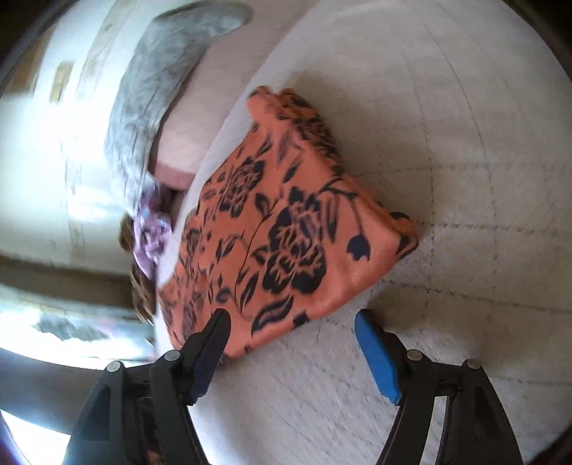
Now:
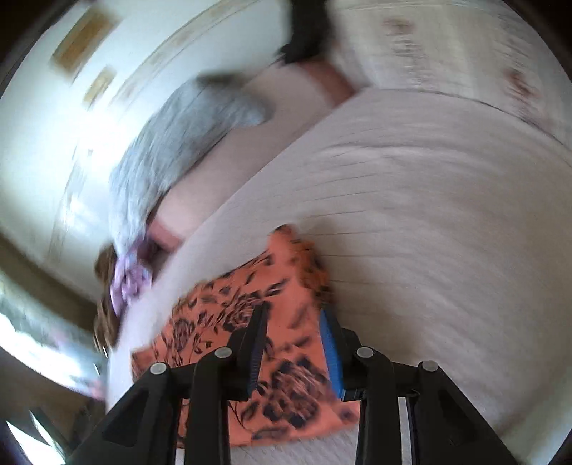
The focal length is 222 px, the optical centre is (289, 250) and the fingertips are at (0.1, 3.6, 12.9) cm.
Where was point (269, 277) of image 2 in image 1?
[257, 139]
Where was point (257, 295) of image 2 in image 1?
[248, 161]
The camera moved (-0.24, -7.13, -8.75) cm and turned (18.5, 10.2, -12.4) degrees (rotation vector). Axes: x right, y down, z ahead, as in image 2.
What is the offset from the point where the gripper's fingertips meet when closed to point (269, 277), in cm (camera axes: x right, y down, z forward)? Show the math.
Match in image 1: (257, 139)
Lens distortion: too large to triangulate
Depth: about 28.5 cm
Right of the camera = (x - centre x) * depth / focal length = (269 - 289) * 28.5 / 222 = -2.6 cm
Down from the camera = (y - centre y) * depth / focal length = (277 - 250) * 28.5 / 222 = 3.5 cm
Offset = (right, down, depth) - fingertips = (-2.6, 3.5, 28.5) - (0.1, 3.6, 12.9) = (-2.7, -0.1, 15.6) cm
Between the fingers? no
